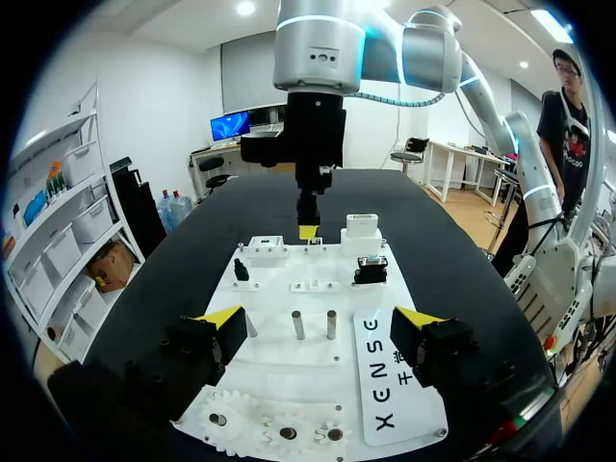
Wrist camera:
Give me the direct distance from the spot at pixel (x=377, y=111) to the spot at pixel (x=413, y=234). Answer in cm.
Roughly 278.9cm.
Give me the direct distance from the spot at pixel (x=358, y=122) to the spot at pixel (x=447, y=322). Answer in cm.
Roughly 302.1cm.
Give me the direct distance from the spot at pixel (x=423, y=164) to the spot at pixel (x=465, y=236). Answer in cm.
Roughly 261.8cm.
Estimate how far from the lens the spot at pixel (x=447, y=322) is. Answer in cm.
Roughly 7.2cm.
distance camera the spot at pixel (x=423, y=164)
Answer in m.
Roughly 2.449m.
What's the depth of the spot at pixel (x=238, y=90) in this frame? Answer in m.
Roughly 2.466m.
